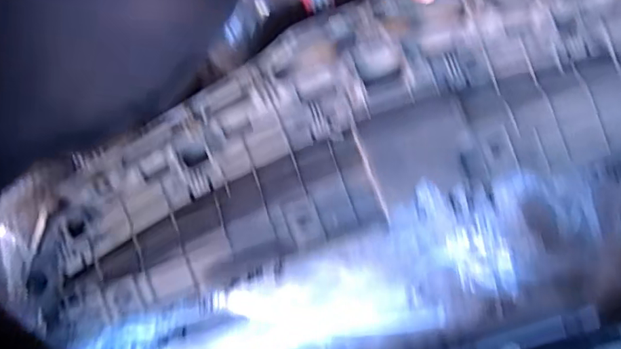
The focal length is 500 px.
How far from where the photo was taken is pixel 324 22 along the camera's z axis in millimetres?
568

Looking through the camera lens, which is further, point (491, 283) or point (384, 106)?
point (384, 106)

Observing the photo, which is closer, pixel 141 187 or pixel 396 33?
pixel 396 33

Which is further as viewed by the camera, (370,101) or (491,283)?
(370,101)

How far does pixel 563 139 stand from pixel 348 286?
333 millimetres

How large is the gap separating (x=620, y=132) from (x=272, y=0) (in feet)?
1.593

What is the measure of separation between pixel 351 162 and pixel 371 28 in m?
0.167

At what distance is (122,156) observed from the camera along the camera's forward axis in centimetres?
61.7

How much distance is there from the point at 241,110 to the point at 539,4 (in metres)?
0.398

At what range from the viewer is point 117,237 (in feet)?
2.134

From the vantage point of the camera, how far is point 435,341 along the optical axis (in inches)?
22.40

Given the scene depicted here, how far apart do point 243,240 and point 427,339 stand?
9.68 inches

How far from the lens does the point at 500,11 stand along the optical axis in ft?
1.936

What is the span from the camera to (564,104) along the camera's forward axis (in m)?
0.611

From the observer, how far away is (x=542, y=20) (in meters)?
0.593

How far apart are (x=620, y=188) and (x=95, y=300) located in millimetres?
670

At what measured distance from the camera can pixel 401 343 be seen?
57.9cm

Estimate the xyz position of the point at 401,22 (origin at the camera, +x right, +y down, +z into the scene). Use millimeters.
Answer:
(107, -181, 570)

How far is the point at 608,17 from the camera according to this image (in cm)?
58.9

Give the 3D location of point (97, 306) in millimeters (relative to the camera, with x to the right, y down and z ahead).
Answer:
(-248, 154, 646)

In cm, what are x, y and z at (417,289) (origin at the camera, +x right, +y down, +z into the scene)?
(12.9, 13.5, 59.3)
